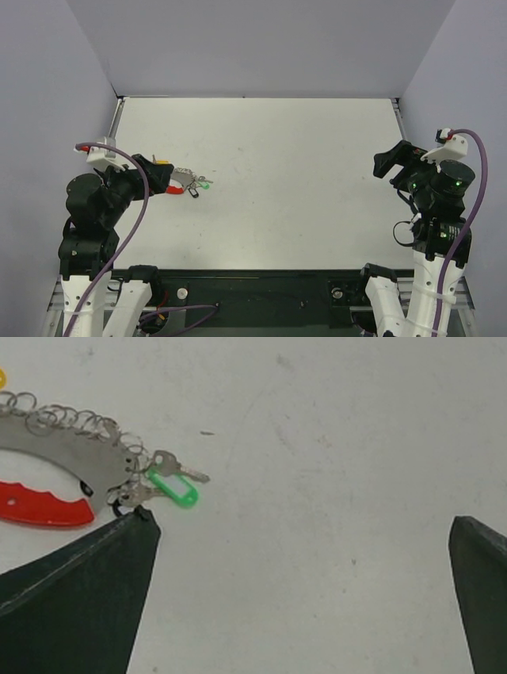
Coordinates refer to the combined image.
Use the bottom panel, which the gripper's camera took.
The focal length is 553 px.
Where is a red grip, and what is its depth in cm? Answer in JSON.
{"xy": [7, 499], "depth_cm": 40.6}
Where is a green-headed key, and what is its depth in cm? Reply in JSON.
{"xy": [170, 487], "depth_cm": 47.2}
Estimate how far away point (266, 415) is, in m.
0.548
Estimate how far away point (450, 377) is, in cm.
70.6
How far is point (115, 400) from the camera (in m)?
0.479
